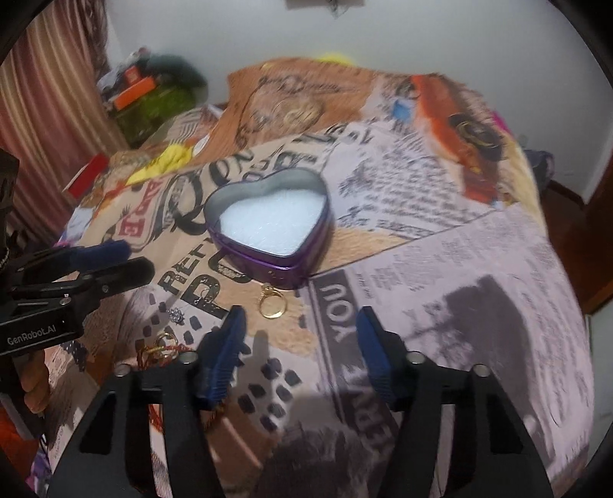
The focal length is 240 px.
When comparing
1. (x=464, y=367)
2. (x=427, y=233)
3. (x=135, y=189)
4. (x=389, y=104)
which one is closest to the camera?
(x=464, y=367)

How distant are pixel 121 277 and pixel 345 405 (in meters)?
0.15

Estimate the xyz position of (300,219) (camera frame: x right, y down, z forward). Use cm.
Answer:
(0.1, -2.4, 17.3)

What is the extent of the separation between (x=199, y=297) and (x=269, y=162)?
15.8 cm

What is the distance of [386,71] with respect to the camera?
92.2 centimetres

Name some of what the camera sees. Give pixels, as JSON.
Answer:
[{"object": "red-and-gold bangle", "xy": [163, 346]}, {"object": "striped curtain", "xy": [46, 114]}]

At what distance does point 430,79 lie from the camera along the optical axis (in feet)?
1.48

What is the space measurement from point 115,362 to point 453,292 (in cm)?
24.1

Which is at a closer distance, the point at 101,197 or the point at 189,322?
the point at 189,322

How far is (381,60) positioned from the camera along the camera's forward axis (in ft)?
2.89

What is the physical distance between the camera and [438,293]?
136 mm

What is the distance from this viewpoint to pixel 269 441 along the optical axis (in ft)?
0.30

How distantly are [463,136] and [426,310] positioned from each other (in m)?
0.48

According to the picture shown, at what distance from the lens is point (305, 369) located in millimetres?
121

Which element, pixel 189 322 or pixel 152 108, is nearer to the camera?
pixel 189 322

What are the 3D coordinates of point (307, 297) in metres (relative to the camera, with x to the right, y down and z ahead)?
(0.006, 0.030, 0.157)

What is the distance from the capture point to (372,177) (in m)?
0.22

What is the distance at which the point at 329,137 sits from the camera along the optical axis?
0.27 metres
